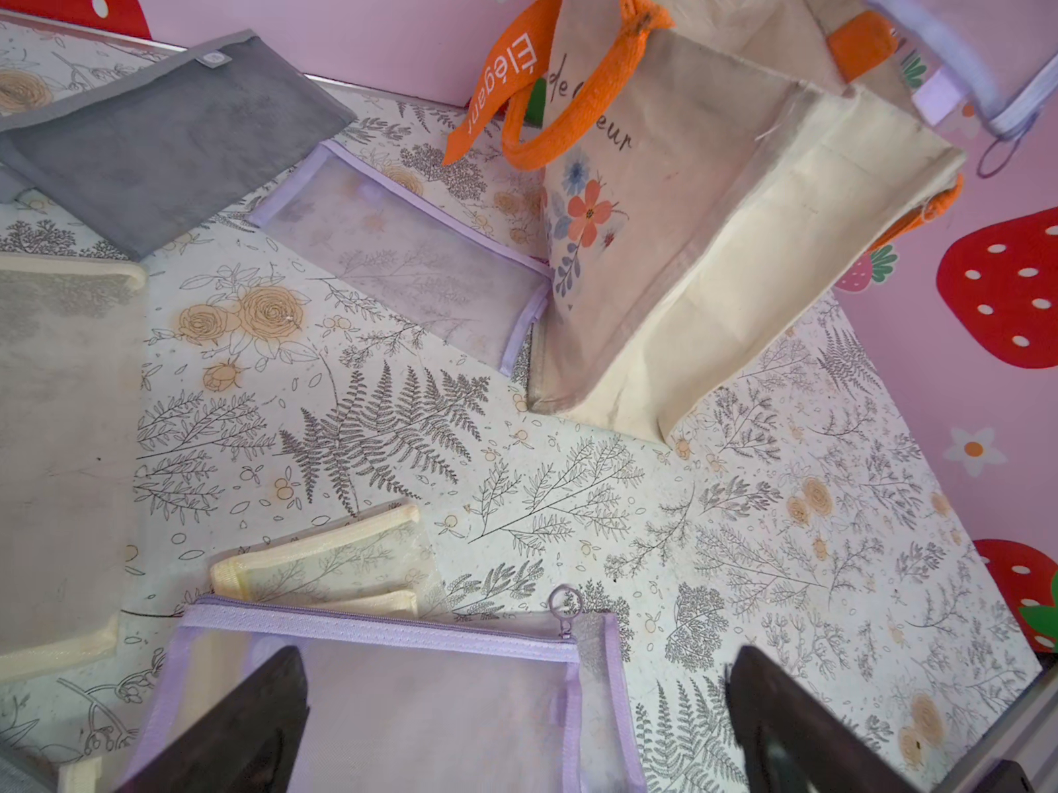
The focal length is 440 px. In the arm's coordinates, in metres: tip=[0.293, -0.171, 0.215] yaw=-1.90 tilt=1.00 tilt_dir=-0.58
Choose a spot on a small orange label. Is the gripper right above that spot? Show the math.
Small orange label: at (516, 61)
Spot straight below the gripper: (398, 663)
Error right in the image ~ 0.018 m
Error up in the image ~ 0.364 m
Image right, in the arm's axes = (cos(yaw), sin(yaw)) = (cos(-1.90), sin(-1.90)) = (-0.323, -0.946)
Image up, in the arm's axes = (-sin(yaw), cos(yaw)) = (0.946, -0.323)
Move = error right * image right + error up * image up = 0.018 * (-0.323, -0.946) + 0.364 * (0.946, -0.323) = (0.339, -0.135) m
Target = tip + move = (0.293, -0.171) + (0.339, -0.135) = (0.632, -0.306) m
Distance to move = sqrt(0.339**2 + (-0.135)**2) = 0.365 m
Lined up (within 0.02 m)? 0.365 >= 0.02, so no
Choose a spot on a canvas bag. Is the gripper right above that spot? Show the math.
Canvas bag: at (745, 169)
Spot straight below the gripper: (398, 663)
Error right in the image ~ 0.109 m
Error up in the image ~ 0.196 m
Image right, in the arm's axes = (cos(yaw), sin(yaw)) = (cos(-1.90), sin(-1.90)) = (-0.323, -0.946)
Image up, in the arm's axes = (-sin(yaw), cos(yaw)) = (0.946, -0.323)
Move = error right * image right + error up * image up = 0.109 * (-0.323, -0.946) + 0.196 * (0.946, -0.323) = (0.150, -0.166) m
Target = tip + move = (0.293, -0.171) + (0.150, -0.166) = (0.443, -0.337) m
Distance to move = sqrt(0.150**2 + (-0.166)**2) = 0.224 m
Lined up (within 0.02 m)? 0.224 >= 0.02, so no
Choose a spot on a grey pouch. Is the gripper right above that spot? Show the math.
Grey pouch: at (145, 152)
Spot straight below the gripper: (398, 663)
Error right in the image ~ -0.227 m
Error up in the image ~ 0.315 m
Image right, in the arm's axes = (cos(yaw), sin(yaw)) = (cos(-1.90), sin(-1.90)) = (-0.323, -0.946)
Image up, in the arm's axes = (-sin(yaw), cos(yaw)) = (0.946, -0.323)
Move = error right * image right + error up * image up = -0.227 * (-0.323, -0.946) + 0.315 * (0.946, -0.323) = (0.371, 0.113) m
Target = tip + move = (0.293, -0.171) + (0.371, 0.113) = (0.664, -0.058) m
Distance to move = sqrt(0.371**2 + 0.113**2) = 0.388 m
Lined up (within 0.02 m)? 0.388 >= 0.02, so no
